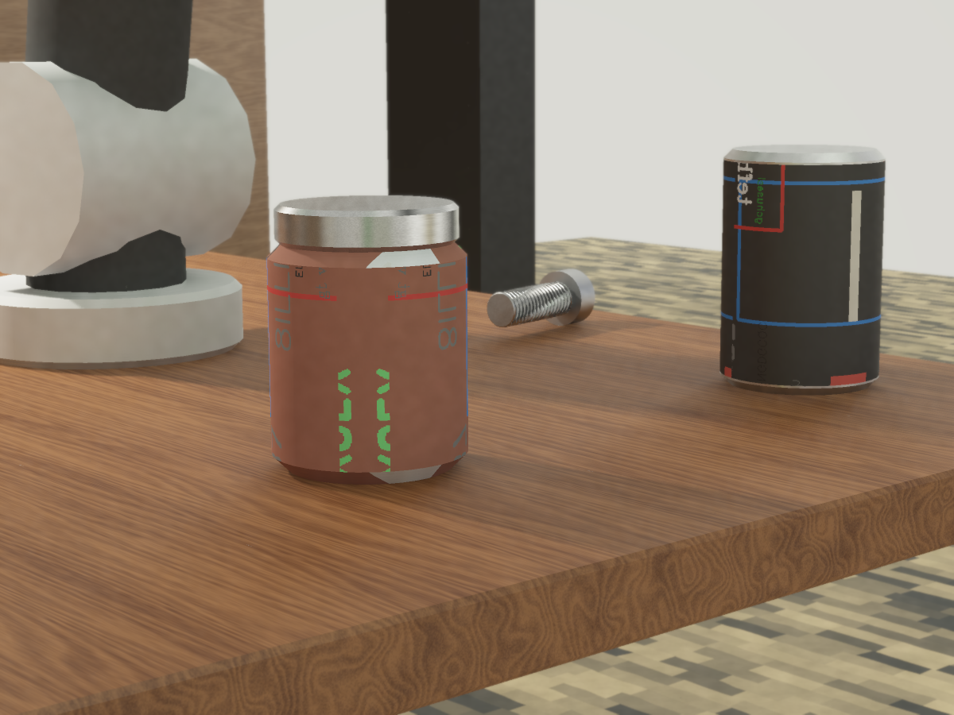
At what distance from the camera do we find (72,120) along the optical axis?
0.905 meters

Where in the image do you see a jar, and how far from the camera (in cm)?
(367, 338), 67.8 cm

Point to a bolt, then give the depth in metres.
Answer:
(544,301), 1.036 metres

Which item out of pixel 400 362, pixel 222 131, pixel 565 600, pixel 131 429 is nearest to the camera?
pixel 565 600

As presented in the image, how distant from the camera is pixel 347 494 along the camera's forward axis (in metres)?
0.679

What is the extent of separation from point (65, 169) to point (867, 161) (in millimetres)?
381

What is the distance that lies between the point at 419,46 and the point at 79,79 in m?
2.604

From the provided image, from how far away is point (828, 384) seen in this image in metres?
0.853

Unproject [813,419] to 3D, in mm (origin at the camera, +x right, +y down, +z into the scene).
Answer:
(144, 26, 805)

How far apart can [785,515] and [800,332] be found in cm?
21.5

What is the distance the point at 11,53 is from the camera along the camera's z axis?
4.646 metres

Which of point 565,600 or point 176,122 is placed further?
point 176,122

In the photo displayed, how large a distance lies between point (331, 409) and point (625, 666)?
174.7 cm

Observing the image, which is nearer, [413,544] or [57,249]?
[413,544]

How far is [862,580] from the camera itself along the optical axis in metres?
2.742

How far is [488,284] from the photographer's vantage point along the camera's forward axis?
345.2 centimetres

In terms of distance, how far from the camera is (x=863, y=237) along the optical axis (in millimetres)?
849

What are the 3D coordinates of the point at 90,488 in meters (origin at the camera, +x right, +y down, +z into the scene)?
(-0.142, 0.048, 0.689)

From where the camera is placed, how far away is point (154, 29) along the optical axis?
0.936m
